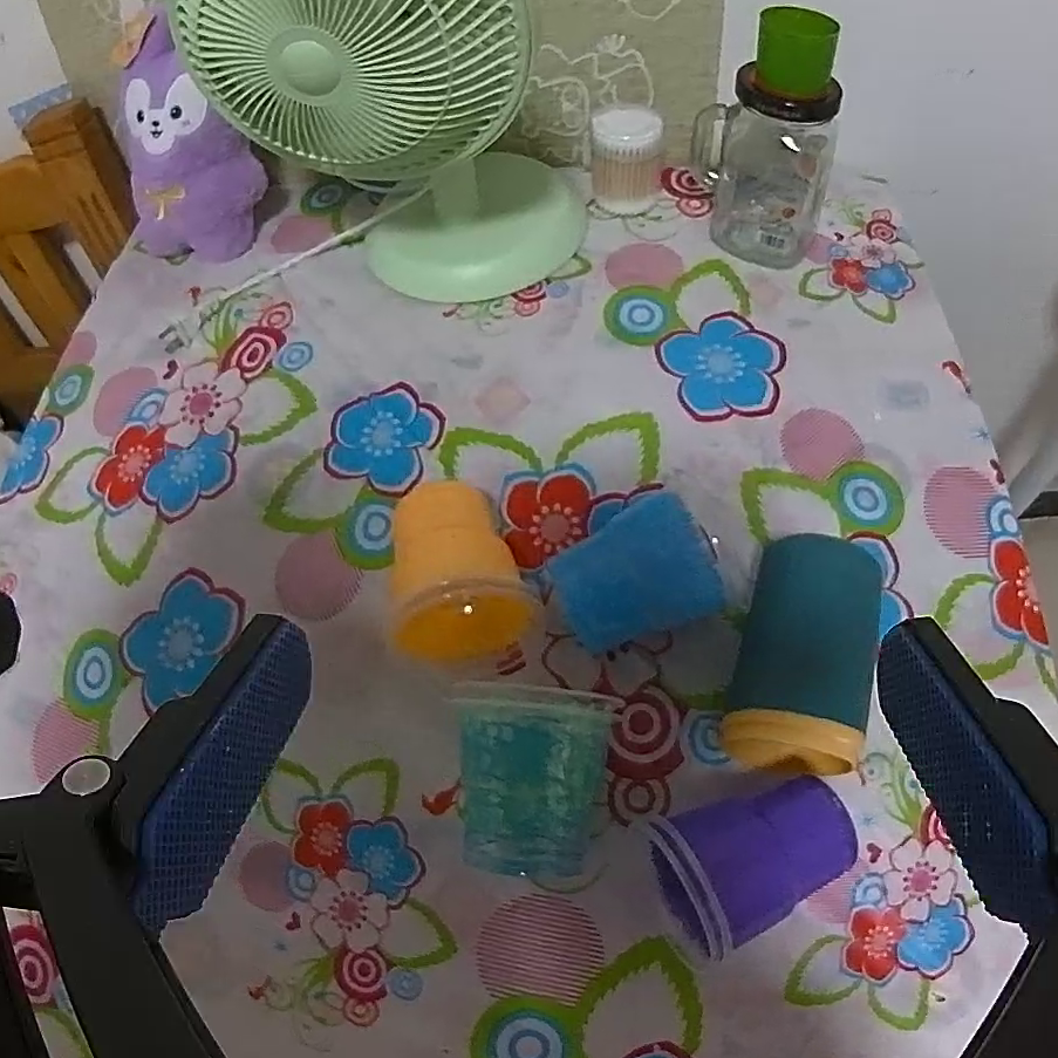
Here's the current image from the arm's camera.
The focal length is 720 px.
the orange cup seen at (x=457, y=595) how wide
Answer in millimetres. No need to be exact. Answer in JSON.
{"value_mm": 60}
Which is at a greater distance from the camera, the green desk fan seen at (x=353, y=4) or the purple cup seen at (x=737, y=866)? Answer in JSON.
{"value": "green desk fan"}
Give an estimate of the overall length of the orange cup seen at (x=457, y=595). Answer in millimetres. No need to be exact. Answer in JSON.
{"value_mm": 90}
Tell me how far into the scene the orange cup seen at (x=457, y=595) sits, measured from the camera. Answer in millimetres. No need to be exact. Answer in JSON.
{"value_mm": 302}
